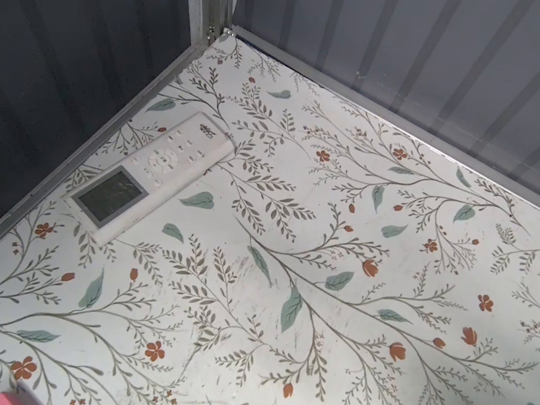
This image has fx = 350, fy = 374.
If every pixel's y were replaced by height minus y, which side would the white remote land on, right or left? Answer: Left.
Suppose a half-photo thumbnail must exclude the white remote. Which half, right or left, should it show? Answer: Right.
